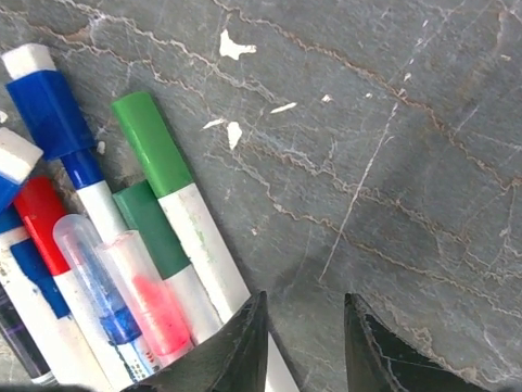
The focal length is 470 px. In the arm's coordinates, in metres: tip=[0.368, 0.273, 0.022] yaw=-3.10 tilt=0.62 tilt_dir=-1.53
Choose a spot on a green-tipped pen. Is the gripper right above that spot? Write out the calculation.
Green-tipped pen: pixel (180, 196)
Going straight down, the gripper lands at: (306, 291)
Gap right in the picture ≈ -0.038 m
Gap up in the picture ≈ 0.034 m
Picture right, in the arm's axes = (cos(yaw), sin(yaw)) = (cos(-3.10), sin(-3.10)) = (-0.999, -0.042)
Picture up, in the arm's axes = (-sin(yaw), cos(yaw)) = (0.042, -0.999)
Move = gap right * picture right + gap up * picture up = -0.038 * (-0.999, -0.042) + 0.034 * (0.042, -0.999) = (0.039, -0.032) m
Goal = tip + move = (0.368, 0.273) + (0.039, -0.032) = (0.407, 0.241) m
Length of the move = sqrt(0.039^2 + (-0.032)^2) = 0.050 m
Lined up (within 0.02 m)? 0.050 >= 0.02, so no
